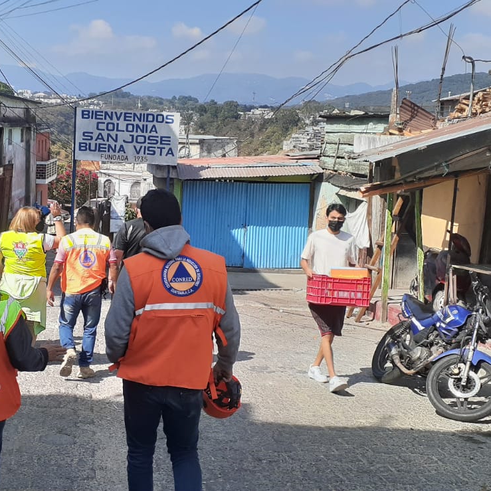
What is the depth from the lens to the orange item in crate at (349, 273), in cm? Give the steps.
Edges: (329, 272), (369, 273)
Real size parallel to the image plane ≈ 34.1 cm
Apparent size = √((369 − 329)² + (273 − 272)²) = 40 px
Focal length ≈ 840 px
Distance from the camera = focal length × real size / apparent size = 840 × 34.1 / 40 = 716.1 cm
